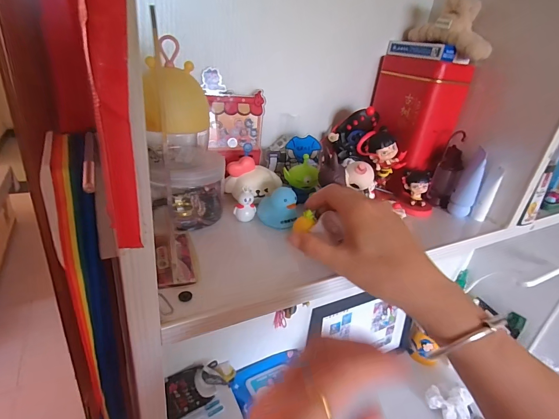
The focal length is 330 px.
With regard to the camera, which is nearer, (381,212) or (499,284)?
(381,212)

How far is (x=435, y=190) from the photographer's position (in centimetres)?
46.3

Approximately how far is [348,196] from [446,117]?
10.59 inches

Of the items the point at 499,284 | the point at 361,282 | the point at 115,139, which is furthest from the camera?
the point at 499,284

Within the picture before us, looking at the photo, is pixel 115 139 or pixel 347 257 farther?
pixel 347 257

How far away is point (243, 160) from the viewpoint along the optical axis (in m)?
0.383

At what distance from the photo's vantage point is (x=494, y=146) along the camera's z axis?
422mm

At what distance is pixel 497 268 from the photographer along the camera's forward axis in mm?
879

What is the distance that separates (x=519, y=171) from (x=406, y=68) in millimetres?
194

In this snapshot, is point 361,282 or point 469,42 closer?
point 361,282

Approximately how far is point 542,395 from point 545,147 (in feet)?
0.942

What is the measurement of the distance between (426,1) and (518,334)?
2.770ft

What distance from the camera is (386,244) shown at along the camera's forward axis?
256mm

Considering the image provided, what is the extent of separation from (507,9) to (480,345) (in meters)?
0.401

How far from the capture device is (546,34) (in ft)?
1.200

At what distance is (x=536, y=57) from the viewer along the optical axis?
1.239 feet

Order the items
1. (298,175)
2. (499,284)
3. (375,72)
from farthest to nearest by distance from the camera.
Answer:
(499,284) → (375,72) → (298,175)

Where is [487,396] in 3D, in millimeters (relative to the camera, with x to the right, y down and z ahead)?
(144, 129, 225)

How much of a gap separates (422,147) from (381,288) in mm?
271

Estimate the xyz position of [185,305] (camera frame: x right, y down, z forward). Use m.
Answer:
(-0.070, 0.071, 0.241)

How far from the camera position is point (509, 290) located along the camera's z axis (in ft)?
2.840

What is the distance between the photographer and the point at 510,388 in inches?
8.25

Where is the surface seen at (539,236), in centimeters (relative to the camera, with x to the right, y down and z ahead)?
(62.2, 6.4, 78.0)
